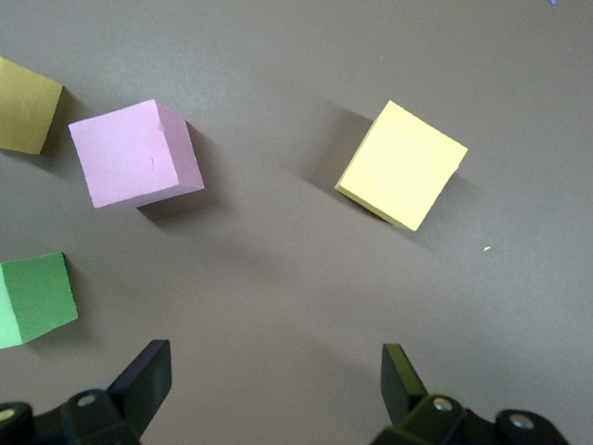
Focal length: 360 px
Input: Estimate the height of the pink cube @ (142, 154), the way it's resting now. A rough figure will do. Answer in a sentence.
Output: In this pose, the height of the pink cube @ (142, 154) is 2 in.
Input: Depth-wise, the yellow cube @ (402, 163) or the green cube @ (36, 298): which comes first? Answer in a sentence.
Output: In this photo, of the yellow cube @ (402, 163) and the green cube @ (36, 298), the one closer to the camera is the yellow cube.
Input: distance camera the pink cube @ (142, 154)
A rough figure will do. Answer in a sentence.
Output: From where the picture was taken, the pink cube @ (142, 154) is about 9 in away.
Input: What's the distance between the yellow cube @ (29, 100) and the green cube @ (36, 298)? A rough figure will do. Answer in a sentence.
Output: The estimated distance from the green cube @ (36, 298) to the yellow cube @ (29, 100) is 6 in.
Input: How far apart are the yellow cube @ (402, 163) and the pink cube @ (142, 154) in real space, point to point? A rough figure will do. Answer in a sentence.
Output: The real-world distance between the yellow cube @ (402, 163) and the pink cube @ (142, 154) is approximately 7 in.
